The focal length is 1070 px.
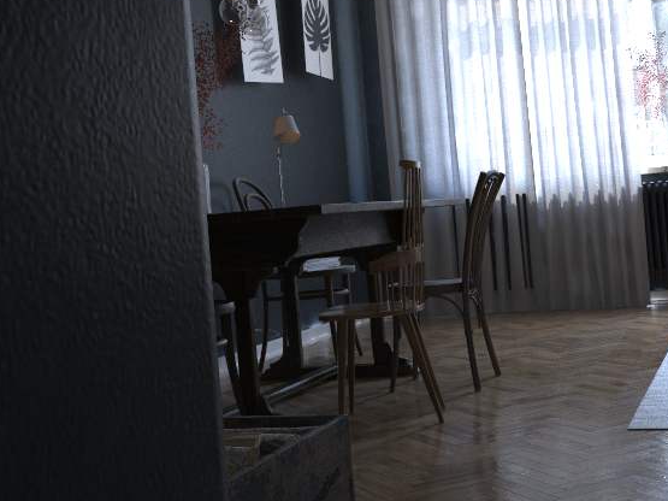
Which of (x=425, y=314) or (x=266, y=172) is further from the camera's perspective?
(x=425, y=314)

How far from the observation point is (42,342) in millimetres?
1038

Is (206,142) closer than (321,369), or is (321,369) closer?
(321,369)

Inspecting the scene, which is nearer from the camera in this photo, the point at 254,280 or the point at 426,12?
the point at 254,280

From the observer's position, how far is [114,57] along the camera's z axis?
118 centimetres

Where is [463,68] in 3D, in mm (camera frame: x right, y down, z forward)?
(825, -1157, 6691)

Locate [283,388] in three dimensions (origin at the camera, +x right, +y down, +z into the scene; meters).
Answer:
(-0.19, 0.52, 4.07)

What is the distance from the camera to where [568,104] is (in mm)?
6422

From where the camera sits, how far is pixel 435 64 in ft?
22.2

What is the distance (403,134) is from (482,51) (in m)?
0.74

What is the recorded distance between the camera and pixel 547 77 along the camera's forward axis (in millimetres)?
6509

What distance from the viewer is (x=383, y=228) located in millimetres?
4346

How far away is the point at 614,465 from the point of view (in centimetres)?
269

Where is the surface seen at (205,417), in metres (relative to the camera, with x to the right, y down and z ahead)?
(-0.15, 0.20, 1.31)

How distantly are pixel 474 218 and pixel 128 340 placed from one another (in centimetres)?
293

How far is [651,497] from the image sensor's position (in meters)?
2.37

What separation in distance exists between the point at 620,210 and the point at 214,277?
3.59 m

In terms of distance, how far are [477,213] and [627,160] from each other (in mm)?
2637

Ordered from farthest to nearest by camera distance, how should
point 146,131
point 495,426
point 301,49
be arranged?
point 301,49
point 495,426
point 146,131

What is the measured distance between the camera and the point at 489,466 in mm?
2802

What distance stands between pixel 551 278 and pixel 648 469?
3964 mm

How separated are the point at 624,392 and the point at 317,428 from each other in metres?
2.11

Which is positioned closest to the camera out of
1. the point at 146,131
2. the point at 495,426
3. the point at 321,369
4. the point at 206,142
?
the point at 146,131
